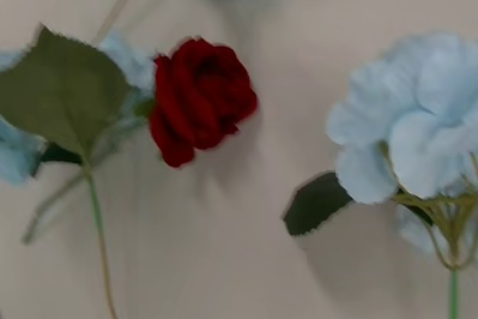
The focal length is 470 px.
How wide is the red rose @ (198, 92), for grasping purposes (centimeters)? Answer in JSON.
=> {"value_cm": 8.1}
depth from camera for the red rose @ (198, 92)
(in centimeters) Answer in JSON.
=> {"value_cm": 30.9}
